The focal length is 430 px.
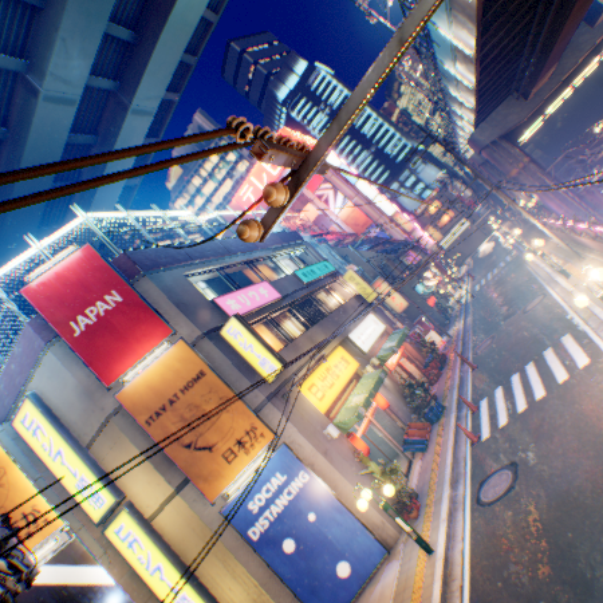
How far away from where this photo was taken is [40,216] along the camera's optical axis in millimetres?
24875

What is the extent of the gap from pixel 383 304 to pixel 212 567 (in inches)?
1048

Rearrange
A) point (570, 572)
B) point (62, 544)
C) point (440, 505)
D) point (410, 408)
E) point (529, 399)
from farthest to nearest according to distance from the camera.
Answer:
1. point (410, 408)
2. point (529, 399)
3. point (440, 505)
4. point (62, 544)
5. point (570, 572)

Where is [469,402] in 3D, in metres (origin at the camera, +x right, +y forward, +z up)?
(6.55, 16.95, -3.97)

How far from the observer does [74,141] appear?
80.3 feet

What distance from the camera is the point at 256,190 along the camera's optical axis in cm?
6516

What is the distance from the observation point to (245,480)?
13027 mm

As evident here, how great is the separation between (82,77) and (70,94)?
3.38ft

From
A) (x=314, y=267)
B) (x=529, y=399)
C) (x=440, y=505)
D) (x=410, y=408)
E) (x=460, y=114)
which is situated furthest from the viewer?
(x=460, y=114)

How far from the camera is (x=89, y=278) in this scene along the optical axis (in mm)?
13937

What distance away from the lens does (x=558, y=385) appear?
13.1 meters

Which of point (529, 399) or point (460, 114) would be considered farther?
point (460, 114)

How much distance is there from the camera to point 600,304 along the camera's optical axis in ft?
48.0

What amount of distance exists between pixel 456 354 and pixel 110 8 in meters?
25.0

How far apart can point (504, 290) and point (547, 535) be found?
24.2 metres

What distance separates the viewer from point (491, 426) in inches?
571

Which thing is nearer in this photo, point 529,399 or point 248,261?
point 529,399

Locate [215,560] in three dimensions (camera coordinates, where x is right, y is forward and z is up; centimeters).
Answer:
(-253, 1232, -756)

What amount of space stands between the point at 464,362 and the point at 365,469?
1213 cm

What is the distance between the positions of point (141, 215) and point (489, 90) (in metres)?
21.3

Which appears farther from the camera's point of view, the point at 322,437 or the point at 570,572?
the point at 322,437

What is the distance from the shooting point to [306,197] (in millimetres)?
60594

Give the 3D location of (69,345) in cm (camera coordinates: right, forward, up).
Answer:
(-725, 1310, -136)
